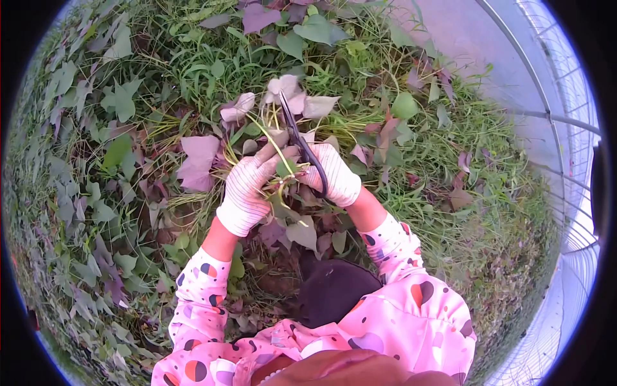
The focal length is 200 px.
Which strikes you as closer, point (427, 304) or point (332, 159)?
point (427, 304)

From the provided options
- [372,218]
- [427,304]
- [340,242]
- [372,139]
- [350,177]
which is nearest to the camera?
[427,304]

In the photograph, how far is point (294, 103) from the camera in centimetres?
38.4

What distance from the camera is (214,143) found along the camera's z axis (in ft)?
1.21

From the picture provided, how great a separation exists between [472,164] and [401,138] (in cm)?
32.6

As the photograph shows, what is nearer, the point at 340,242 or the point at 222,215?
the point at 222,215

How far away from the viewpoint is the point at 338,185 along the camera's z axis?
28.6 cm

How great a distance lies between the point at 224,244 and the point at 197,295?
0.12m

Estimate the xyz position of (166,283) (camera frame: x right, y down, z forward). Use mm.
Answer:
(-354, 238, 376)

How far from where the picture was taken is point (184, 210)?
529mm

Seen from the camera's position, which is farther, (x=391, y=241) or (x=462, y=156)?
(x=462, y=156)

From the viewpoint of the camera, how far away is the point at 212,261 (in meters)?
0.29

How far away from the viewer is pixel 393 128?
0.39m

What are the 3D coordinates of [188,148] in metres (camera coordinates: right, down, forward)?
(-0.242, -0.090, 0.357)

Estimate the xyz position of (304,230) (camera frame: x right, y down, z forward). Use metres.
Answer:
(0.000, 0.081, 0.399)

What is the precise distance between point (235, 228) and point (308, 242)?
175mm

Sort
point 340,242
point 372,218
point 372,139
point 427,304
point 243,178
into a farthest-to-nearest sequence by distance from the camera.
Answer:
point 340,242, point 372,139, point 372,218, point 243,178, point 427,304

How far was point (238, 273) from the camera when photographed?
380mm

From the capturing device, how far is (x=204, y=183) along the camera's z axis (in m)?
0.39

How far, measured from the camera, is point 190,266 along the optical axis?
30.1 cm

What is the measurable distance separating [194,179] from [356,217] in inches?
13.38

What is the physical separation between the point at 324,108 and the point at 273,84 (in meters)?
0.12

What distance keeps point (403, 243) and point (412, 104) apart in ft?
1.07
